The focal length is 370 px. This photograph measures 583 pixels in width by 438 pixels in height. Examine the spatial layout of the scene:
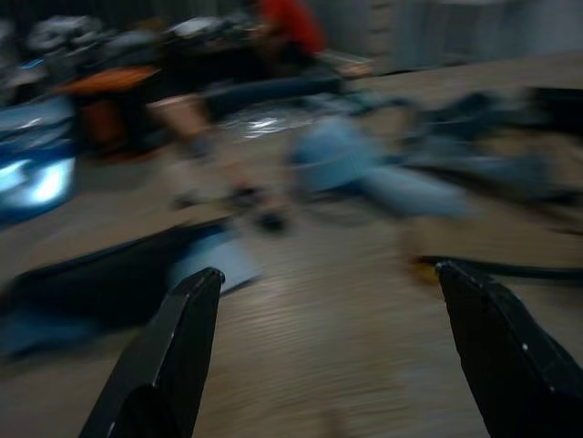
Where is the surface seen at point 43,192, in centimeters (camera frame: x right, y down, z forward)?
(-22.5, -2.5, 33.1)

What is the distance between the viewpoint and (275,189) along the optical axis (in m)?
0.337

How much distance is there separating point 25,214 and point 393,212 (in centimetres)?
31.4

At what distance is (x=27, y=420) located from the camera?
0.178 m

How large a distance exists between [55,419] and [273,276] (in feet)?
0.441

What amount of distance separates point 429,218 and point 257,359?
153mm

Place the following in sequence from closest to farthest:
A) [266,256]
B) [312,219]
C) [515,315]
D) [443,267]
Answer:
1. [515,315]
2. [443,267]
3. [266,256]
4. [312,219]

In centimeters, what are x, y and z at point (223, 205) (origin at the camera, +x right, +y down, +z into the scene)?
(-5.9, -1.2, 31.1)

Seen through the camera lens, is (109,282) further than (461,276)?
Yes

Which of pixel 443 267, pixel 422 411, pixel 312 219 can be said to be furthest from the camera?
pixel 312 219

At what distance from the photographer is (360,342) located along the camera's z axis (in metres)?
0.199

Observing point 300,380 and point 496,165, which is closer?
point 300,380

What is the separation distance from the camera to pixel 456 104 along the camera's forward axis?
40.2 cm

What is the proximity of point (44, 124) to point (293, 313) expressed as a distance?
0.458 meters

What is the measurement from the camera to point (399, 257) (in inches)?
9.94

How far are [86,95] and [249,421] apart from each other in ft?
1.119

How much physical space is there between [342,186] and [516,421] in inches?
9.62

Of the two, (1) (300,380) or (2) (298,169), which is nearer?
(1) (300,380)

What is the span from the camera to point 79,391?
0.188 m

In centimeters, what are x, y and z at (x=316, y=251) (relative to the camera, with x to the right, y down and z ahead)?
(1.5, 2.2, 26.4)

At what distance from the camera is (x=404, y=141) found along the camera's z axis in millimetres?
360

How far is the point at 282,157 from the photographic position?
15.27 inches

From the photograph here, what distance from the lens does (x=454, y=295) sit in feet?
0.322
